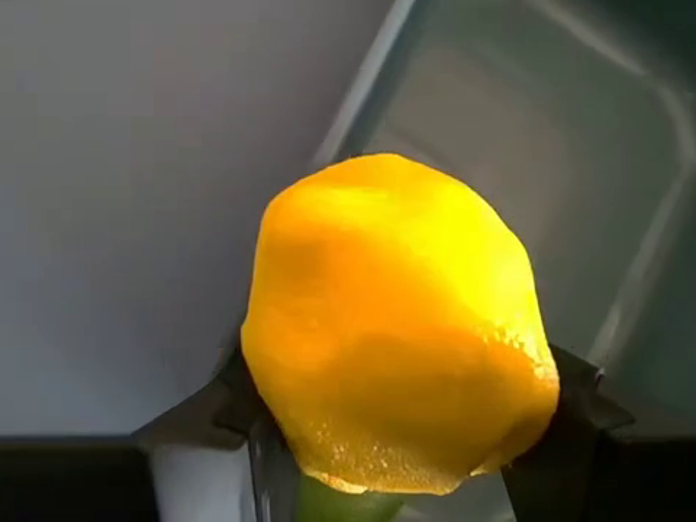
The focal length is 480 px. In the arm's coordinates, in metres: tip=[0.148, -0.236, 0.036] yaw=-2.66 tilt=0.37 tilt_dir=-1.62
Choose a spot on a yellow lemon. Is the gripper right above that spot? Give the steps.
Yellow lemon: at (399, 326)
Where the gripper would land: (384, 341)
Offset right in the picture ≈ -0.009 m, ignoring height (the point only appears right of the landing spot because of the viewpoint)
Offset up in the picture ≈ 0.011 m
Picture right, in the arm's axes = (cos(yaw), sin(yaw)) = (cos(-2.66), sin(-2.66)) = (-0.886, -0.463)
Picture up, in the arm's axes = (-sin(yaw), cos(yaw)) = (0.463, -0.886)
Move = offset right × picture right + offset up × picture up = -0.009 × (-0.886, -0.463) + 0.011 × (0.463, -0.886) = (0.013, -0.006) m
Target = tip + move = (0.148, -0.236) + (0.013, -0.006) = (0.161, -0.242) m
Distance to move = √(0.013² + (-0.006)²) = 0.014 m
Lined up (within 0.02 m)? 0.014 < 0.02, so yes
